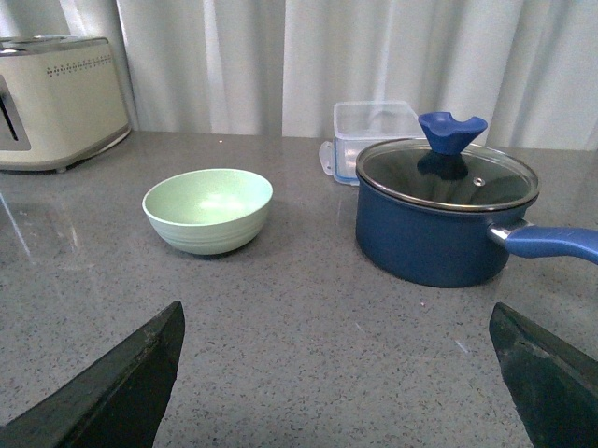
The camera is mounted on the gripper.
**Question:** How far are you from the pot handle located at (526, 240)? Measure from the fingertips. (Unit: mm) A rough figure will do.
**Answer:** ~241 millimeters

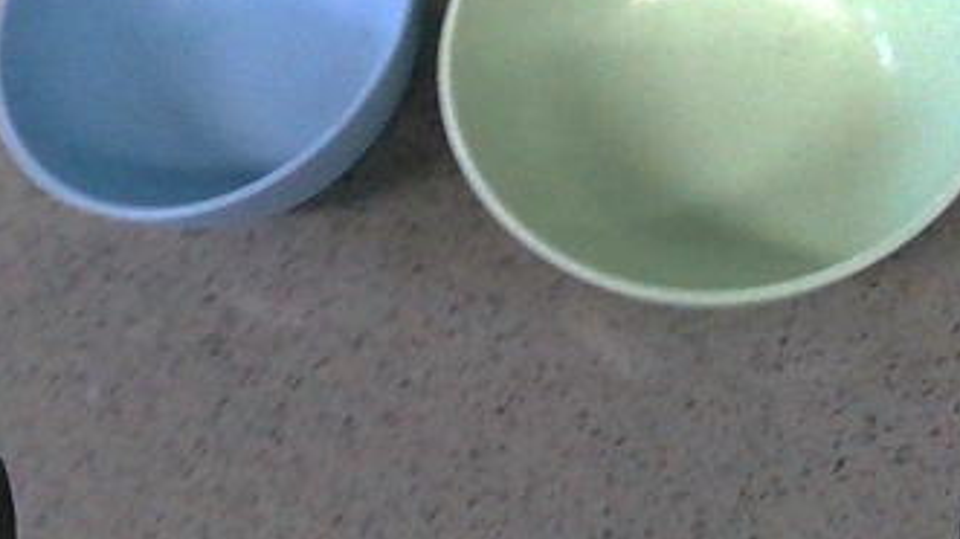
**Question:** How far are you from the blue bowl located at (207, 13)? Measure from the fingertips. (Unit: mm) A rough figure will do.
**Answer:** ~300 millimeters

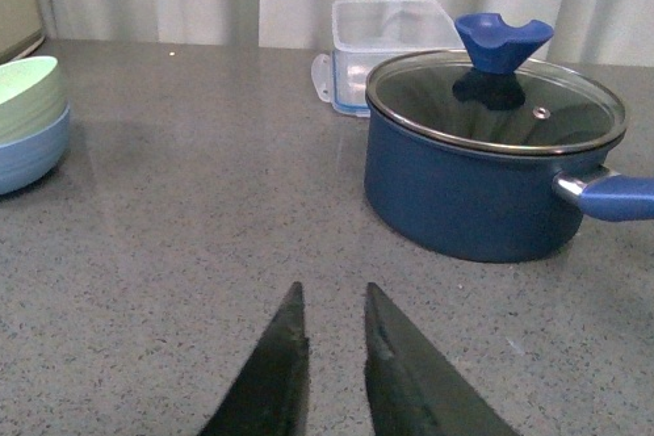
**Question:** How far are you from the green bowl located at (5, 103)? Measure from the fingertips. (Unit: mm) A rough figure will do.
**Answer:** ~328 millimeters

